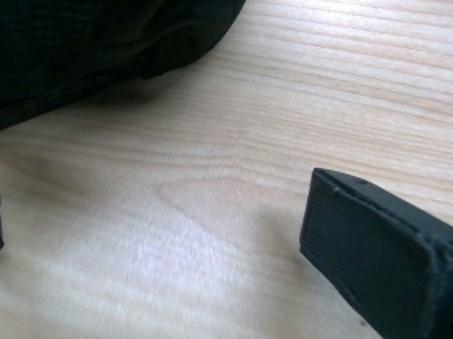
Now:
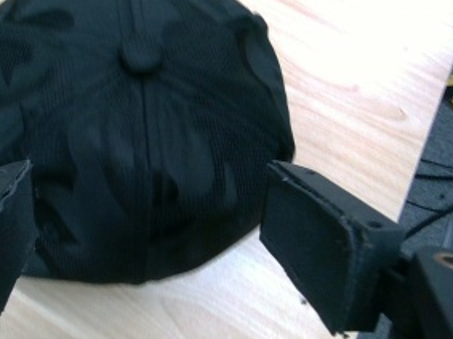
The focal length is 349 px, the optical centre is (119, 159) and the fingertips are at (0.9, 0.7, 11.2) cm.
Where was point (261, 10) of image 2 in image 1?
out of view
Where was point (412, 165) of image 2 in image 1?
out of view
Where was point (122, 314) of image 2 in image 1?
[121, 246]
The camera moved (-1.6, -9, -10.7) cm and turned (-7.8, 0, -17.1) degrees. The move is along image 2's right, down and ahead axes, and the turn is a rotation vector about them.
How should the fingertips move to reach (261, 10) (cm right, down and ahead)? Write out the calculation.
Same point in image 1: out of view, so can't triangulate
Depth: about 29.9 cm
Right of the camera: about 12.3 cm
Down from the camera: about -12.9 cm
From the fingertips = (right, down, depth) - fingertips = (12.3, -12.9, 29.9) - (0.9, 0.7, 11.2) = (11.4, -13.6, 18.7) cm
Would the fingertips close on that exact spot? no
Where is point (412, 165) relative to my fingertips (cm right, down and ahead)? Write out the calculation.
Same point in image 1: out of view, so can't triangulate
Depth: about 26.9 cm
Right of the camera: about 22.8 cm
Down from the camera: about 0.5 cm
From the fingertips = (right, down, depth) - fingertips = (22.8, 0.5, 26.9) - (0.9, 0.7, 11.2) = (21.9, -0.2, 15.7) cm
Would the fingertips close on that exact spot? no
